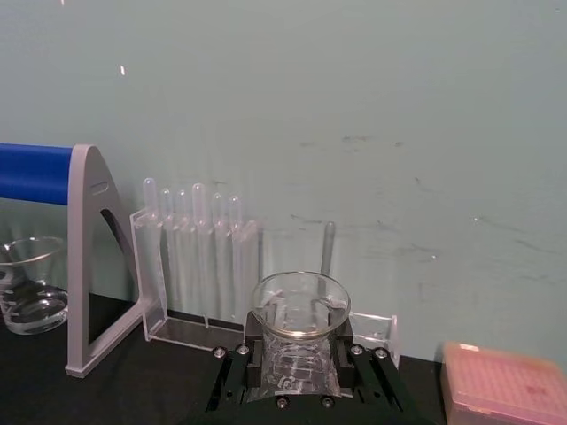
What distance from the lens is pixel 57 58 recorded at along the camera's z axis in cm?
47.7

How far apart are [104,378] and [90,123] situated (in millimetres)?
343

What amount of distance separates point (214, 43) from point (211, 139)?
11.3cm

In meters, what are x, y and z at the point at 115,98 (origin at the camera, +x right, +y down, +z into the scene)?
(-0.225, -0.155, 0.471)

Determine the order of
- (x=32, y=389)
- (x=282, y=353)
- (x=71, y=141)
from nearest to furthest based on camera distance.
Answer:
(x=282, y=353), (x=32, y=389), (x=71, y=141)

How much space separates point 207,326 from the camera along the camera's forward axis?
1.676 feet

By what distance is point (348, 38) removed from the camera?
1.210 feet

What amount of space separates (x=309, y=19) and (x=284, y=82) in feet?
0.231

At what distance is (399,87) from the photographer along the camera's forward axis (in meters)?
0.370

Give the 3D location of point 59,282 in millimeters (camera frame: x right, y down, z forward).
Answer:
(-325, 103, 508)

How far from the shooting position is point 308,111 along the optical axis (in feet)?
1.324

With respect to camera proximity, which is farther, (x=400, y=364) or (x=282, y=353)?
(x=400, y=364)

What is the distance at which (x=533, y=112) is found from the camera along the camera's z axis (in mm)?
344

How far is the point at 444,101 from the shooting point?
14.26 inches

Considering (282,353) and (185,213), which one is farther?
(185,213)

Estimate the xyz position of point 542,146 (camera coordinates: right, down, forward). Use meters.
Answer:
(0.265, -0.067, 0.351)

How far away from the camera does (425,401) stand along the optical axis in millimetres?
401

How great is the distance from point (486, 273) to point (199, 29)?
442 mm

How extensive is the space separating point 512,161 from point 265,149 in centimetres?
27.2

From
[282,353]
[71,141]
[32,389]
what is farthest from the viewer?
[71,141]

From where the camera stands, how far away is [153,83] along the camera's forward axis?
44.7 cm

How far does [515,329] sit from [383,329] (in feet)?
0.506

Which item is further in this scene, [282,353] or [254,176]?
[254,176]
